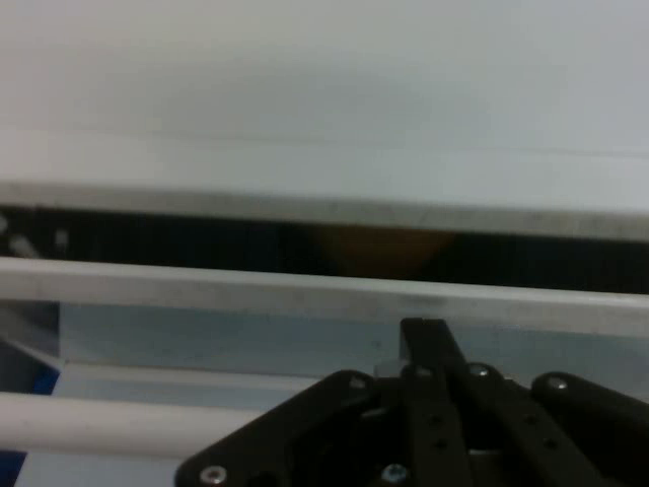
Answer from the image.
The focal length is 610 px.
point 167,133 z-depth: 203 millimetres
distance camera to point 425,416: 115 millimetres
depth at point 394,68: 210 millimetres
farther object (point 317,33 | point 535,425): point 317,33
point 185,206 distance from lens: 196 millimetres
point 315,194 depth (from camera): 193 millimetres
